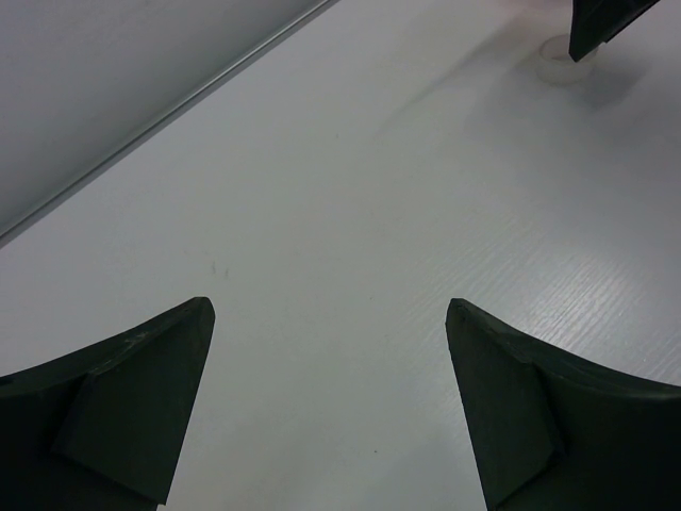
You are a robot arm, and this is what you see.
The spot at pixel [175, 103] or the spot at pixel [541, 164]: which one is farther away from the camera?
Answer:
I'd go with the spot at pixel [175, 103].
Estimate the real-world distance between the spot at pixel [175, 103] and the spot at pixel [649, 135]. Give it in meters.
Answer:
Around 0.517 m, point to point.
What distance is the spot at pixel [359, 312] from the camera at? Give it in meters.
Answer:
0.332 m from the camera.
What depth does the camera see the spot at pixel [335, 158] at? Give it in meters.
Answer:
Depth: 0.412 m.
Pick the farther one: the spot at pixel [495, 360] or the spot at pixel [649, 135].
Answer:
Looks like the spot at pixel [649, 135].
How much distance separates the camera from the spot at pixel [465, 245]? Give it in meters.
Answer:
Close to 0.338 m.
